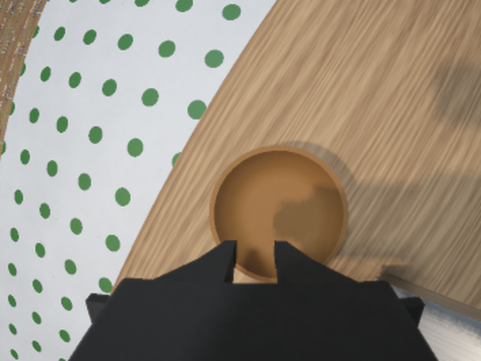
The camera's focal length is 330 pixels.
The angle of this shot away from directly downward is 10 deg.
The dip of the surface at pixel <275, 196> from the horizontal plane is 0 deg.
